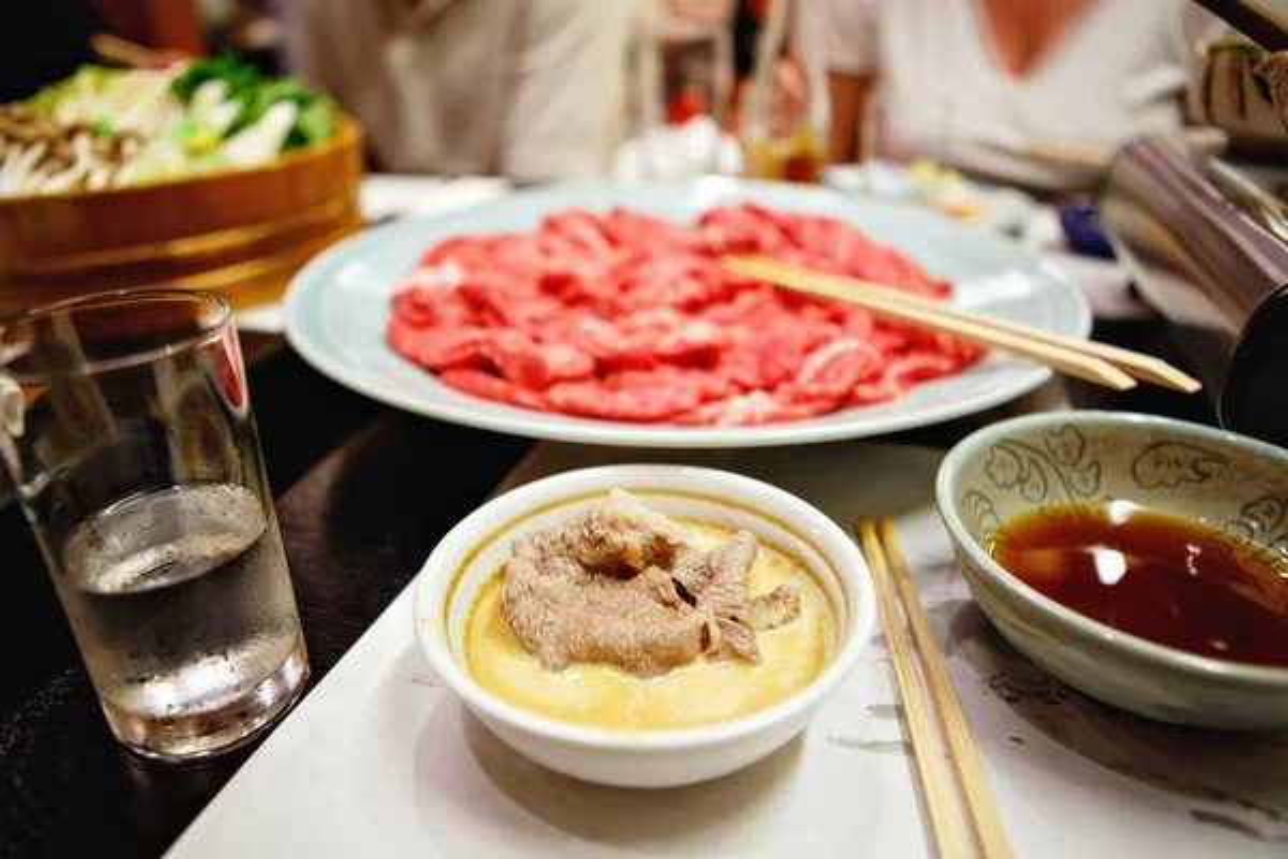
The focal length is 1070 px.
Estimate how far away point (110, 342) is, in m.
0.32
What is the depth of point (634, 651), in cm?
29.9
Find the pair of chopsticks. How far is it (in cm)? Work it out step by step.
Location: (977, 325)
Edge pixels: (724, 260), (1201, 385)
Span in pixels = sqrt((1201 - 724)^2 + (385 - 260)^2) = 493 px
Real span ≈ 19.5 cm
Depth = focal length * real span / span in pixels = 1070 * 19.5 / 493 = 42.3 cm
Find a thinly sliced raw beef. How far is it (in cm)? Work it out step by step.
Location: (666, 321)
Edge pixels: (396, 308), (979, 351)
Span in pixels = sqrt((979 - 396)^2 + (351 - 308)^2) = 585 px
Real span ≈ 26.8 cm
Depth = focal length * real span / span in pixels = 1070 * 26.8 / 585 = 49.0 cm
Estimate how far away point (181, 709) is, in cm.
29.8
